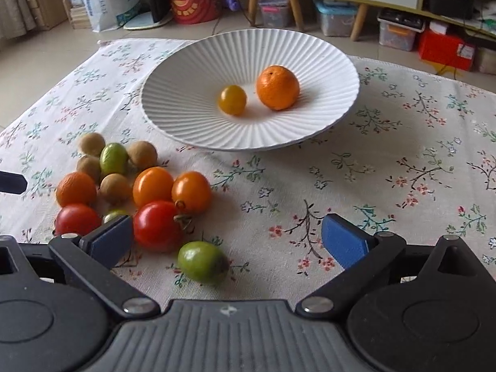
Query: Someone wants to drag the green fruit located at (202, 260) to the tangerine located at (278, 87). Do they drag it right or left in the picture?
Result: right
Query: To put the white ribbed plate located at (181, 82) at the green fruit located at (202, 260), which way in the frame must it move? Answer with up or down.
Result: down
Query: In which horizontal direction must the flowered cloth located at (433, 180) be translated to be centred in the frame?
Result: left
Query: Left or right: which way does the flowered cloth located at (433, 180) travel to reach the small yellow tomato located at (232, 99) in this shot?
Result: left
